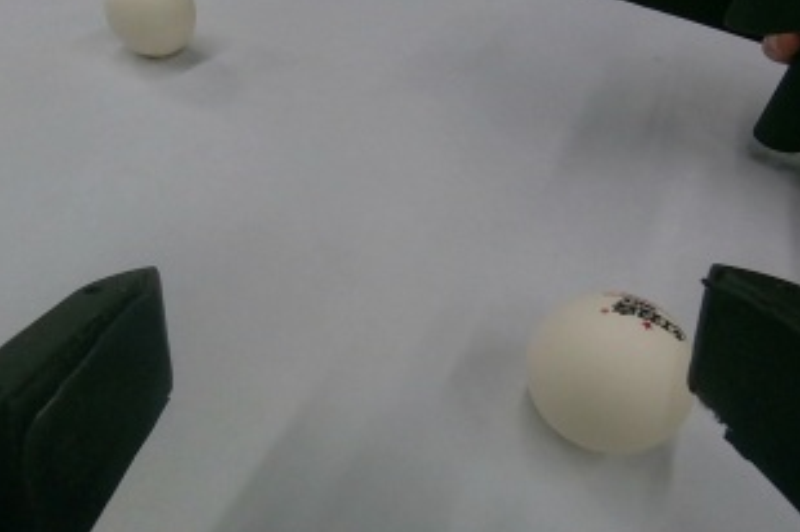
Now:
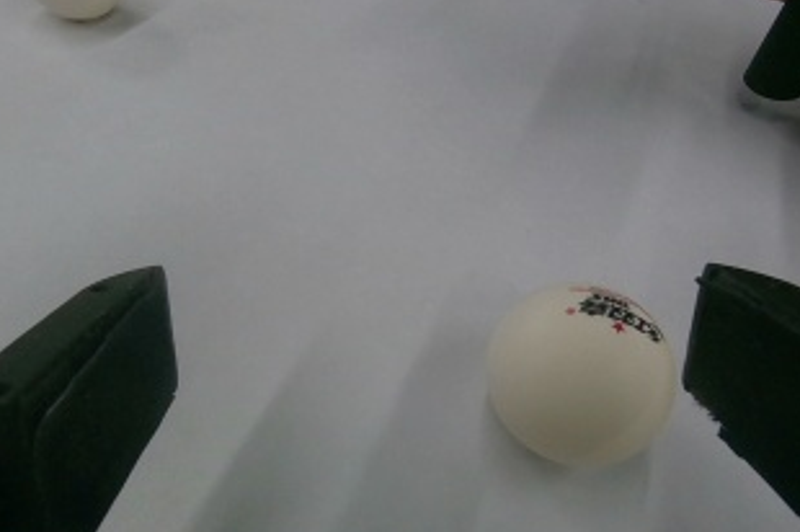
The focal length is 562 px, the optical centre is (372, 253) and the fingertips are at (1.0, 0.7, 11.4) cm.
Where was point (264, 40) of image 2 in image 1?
[316, 80]
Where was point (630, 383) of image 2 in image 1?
[657, 376]
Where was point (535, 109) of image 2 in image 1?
[561, 151]
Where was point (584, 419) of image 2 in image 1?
[616, 406]
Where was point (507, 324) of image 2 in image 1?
[546, 325]
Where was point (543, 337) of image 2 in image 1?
[582, 333]
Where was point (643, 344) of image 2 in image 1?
[669, 342]
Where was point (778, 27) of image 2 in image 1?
[783, 86]
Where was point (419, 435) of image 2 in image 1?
[460, 427]
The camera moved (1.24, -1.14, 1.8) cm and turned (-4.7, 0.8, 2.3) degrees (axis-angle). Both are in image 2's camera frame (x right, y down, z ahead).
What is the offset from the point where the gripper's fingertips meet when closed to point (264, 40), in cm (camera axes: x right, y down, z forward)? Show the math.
Match in image 1: (316, 80)
Lens distortion: small
Without the rotation = (316, 80) rotated by (4.7, -0.8, -2.3) degrees = (298, 30)
Disparity in x = 298 - 264 = 34 px
Pixels from centre = 298 - 372 = -74 px
Depth = (focal length · move right - pixels from centre · move ahead) / disparity = (562 · 1.24 - (-74) · 1.8) / 34 = (696.88 - (-133.2)) / 34 = 830.08 / 34 = 24.4 cm
Right of the camera = (x - centre x) · depth / focal length = (264 - 372) · 24.4 / 562 = -4.7 cm
Down from the camera = (y - centre y) · depth / focal length = (40 - 253) · 24.4 / 562 = -9.2 cm
Offset = (right, down, depth) - fingertips = (-4.7, -9.2, 24.4) - (1.0, 0.7, 11.4) = (-5.7, -9.9, 13.0) cm
If I closed now, would that point be between the fingertips? no
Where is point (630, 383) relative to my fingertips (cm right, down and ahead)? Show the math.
Match in image 1: (657, 376)
Lens distortion: small
Without the rotation = (657, 376) rotated by (4.7, -0.8, -2.3) degrees = (647, 317)
Disparity in y = 317 - 383 = -66 px
Pixels from centre = 317 - 253 = 64 px
Depth = (focal length · move down - pixels from centre · move ahead) / disparity = (562 · (-1.14) - 64 · 1.8) / (-66) = (-640.68 - 115.2) / (-66) = -755.88 / (-66) = 11.5 cm
Right of the camera = (x - centre x) · depth / focal length = (630 - 372) · 11.5 / 562 = 5.3 cm
Down from the camera = (y - centre y) · depth / focal length = (383 - 253) · 11.5 / 562 = 2.7 cm
Offset = (right, down, depth) - fingertips = (5.3, 2.7, 11.5) - (1.0, 0.7, 11.4) = (4.3, 2.0, 0.1) cm
If I closed now, would that point be between the fingertips? no
